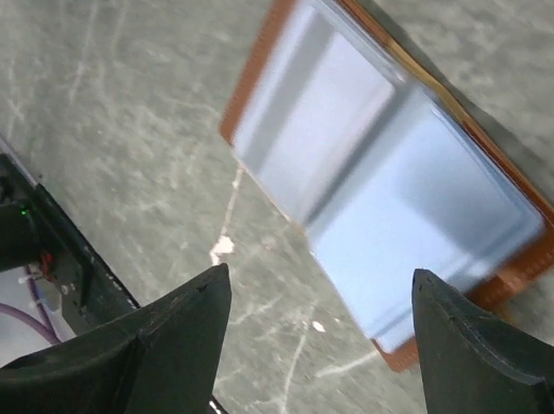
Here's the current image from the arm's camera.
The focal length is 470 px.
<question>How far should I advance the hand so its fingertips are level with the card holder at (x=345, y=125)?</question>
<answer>About 7.4 cm.</answer>
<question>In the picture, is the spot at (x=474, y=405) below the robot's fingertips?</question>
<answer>Yes.</answer>
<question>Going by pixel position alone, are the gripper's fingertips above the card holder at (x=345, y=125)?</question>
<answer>No.</answer>
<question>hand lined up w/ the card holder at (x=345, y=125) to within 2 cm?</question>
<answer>Yes</answer>
